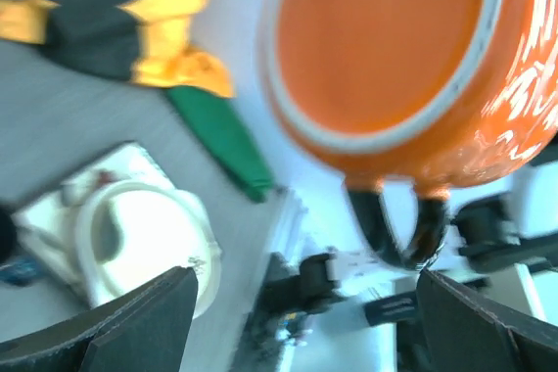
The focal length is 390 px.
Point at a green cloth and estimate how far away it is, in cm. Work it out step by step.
Position in the image: (208, 114)
Endpoints: (186, 86), (270, 189)
Size in the image = sqrt((270 - 186)^2 + (189 - 86)^2) = 133 px
Real size: about 24.9 cm
Distance = focal length * real size / size in the image = 390 * 24.9 / 133 = 73.0 cm
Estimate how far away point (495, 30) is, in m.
0.084
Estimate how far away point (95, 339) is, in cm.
8.0
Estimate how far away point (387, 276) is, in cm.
58.3
